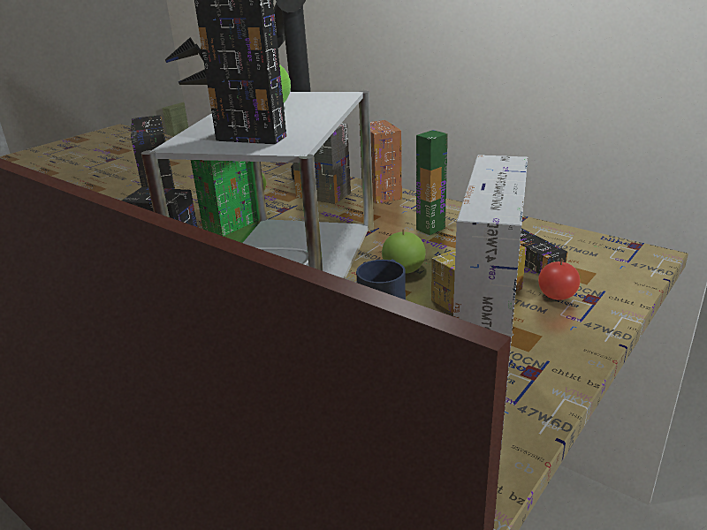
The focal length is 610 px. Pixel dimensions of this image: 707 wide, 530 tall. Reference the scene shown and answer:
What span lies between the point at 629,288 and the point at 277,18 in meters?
0.921

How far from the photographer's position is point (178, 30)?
6.870 feet

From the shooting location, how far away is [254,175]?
1208 mm

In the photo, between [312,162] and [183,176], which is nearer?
[312,162]

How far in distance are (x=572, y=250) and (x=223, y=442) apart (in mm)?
701

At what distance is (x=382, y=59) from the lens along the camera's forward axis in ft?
5.352

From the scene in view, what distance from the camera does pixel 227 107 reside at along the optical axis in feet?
2.729

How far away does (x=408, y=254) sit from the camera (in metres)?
1.008

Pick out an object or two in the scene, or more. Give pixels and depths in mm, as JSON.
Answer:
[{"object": "box", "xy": [224, 194], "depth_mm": 1191}]

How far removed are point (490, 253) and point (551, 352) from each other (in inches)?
13.40

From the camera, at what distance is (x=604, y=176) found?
1.387m

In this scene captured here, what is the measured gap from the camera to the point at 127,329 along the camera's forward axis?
30.05 inches

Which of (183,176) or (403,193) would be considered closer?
(403,193)

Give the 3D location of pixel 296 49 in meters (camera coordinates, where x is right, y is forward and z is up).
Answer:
(-0.124, 1.332, 0.469)

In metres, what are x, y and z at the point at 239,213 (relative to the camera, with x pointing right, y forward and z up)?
(-0.230, 1.232, 0.104)

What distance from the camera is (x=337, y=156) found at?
130.7 cm

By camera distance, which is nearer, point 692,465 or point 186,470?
point 186,470

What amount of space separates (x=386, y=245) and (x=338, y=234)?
0.177m
